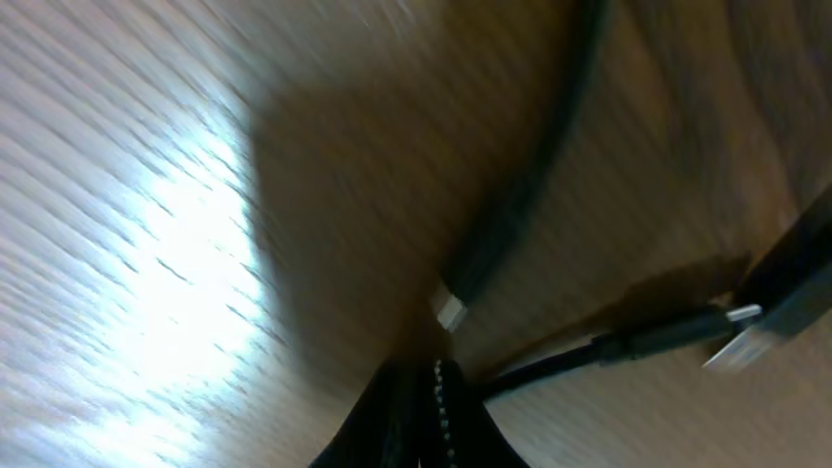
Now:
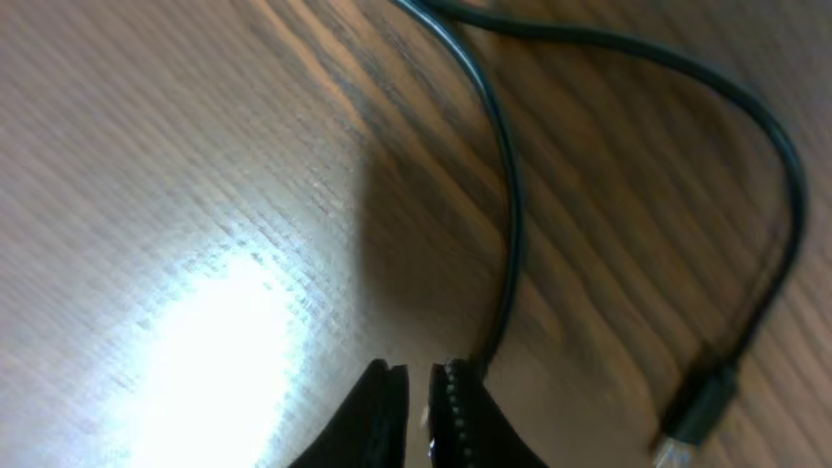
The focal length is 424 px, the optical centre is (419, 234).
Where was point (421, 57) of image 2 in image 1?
out of view
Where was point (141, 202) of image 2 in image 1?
out of view
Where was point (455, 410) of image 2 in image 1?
on the gripper
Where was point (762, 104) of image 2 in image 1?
out of view
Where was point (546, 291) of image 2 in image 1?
[649, 18]
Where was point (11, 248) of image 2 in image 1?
out of view
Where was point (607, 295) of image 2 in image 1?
[767, 26]
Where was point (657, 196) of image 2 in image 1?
out of view
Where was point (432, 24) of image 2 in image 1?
out of view
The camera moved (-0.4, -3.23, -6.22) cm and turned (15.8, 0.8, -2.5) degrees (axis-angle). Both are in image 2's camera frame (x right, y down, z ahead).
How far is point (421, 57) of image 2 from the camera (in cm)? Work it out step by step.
In image 1: out of view, so can't triangulate
Estimated depth ≈ 12.0 cm
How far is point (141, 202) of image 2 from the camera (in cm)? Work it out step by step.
In image 1: out of view, so can't triangulate
Estimated depth ≈ 12.0 cm
